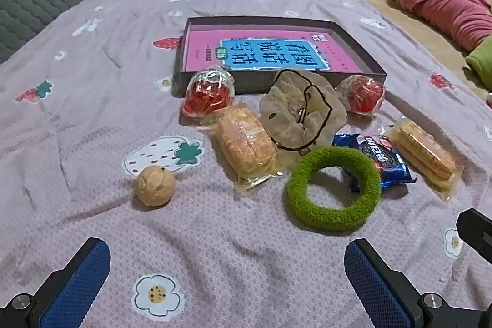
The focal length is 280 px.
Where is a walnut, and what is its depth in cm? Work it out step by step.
Location: (155, 186)
Edge pixels: (145, 205), (164, 167)
Apparent size = sqrt((164 - 145)^2 + (205 - 167)^2) = 42 px
Actual size ≈ 3.6 cm
Depth = focal length * actual size / apparent size = 280 * 3.6 / 42 = 24.0 cm
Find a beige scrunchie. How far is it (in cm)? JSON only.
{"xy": [303, 111], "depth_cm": 28.1}
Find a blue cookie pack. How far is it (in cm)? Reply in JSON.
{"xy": [384, 158], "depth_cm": 23.5}
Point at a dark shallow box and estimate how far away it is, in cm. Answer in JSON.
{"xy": [368, 65], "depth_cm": 41.2}
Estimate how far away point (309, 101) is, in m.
0.280
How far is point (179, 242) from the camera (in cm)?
20.2
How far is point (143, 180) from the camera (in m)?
0.225
